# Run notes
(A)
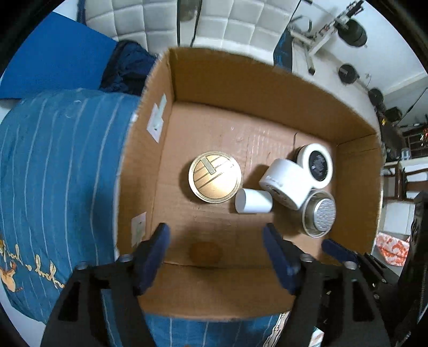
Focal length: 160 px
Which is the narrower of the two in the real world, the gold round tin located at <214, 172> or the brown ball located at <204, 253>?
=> the brown ball
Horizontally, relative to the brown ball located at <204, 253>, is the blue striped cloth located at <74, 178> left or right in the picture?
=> left
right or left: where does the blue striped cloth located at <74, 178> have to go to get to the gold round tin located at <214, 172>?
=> right
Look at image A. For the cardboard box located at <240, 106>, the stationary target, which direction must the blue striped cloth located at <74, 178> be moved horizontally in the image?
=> right
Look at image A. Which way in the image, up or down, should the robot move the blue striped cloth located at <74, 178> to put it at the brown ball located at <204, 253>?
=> down
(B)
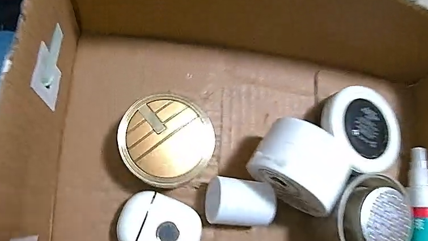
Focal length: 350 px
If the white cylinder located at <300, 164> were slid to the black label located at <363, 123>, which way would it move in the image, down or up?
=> up
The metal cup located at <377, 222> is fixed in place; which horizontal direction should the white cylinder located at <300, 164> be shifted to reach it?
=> right
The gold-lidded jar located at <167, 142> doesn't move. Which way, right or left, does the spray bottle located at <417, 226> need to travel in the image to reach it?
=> left
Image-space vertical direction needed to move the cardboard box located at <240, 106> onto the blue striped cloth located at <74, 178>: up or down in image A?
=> down
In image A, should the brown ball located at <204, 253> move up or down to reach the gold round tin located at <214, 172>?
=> up
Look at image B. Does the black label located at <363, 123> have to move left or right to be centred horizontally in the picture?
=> left
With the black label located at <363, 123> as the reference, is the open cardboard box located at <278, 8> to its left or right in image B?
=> left
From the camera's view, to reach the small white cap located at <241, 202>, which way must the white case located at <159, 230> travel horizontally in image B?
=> right
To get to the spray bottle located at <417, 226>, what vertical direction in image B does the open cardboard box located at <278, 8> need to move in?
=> down
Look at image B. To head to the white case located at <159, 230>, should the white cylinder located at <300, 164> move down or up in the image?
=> down
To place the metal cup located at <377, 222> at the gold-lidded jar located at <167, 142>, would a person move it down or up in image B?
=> up
